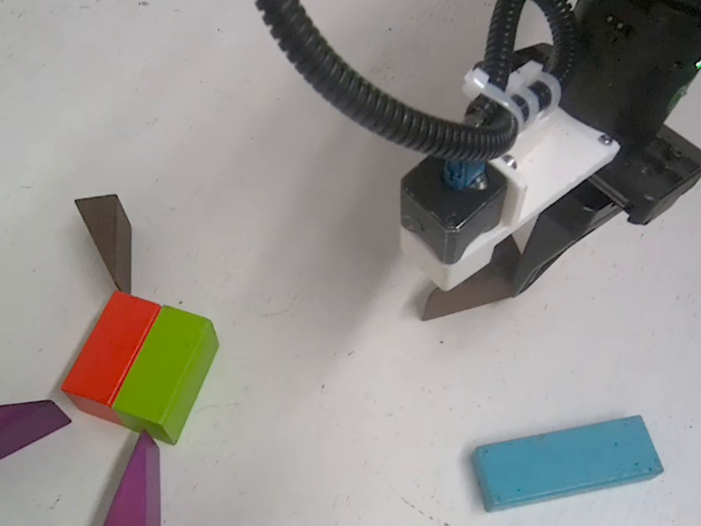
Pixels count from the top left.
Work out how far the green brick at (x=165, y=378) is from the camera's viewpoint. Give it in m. about 0.313 m
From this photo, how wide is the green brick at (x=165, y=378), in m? about 0.035 m
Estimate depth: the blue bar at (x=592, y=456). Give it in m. about 0.308 m
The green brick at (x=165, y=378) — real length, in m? about 0.063 m
